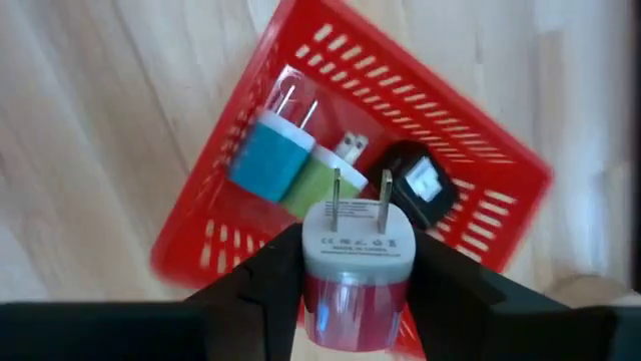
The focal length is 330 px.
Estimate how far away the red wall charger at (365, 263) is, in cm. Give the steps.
Actual size ≈ 2.7 cm
Opposite edges: (306, 266), (414, 261)
Apparent size = √((414 − 306)² + (266 − 261)²) = 108 px
Distance = focal length × actual size / apparent size = 330 × 2.7 / 108 = 8.3 cm
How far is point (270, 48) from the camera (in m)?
0.108
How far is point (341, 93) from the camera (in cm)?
17.2
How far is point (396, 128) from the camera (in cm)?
18.4
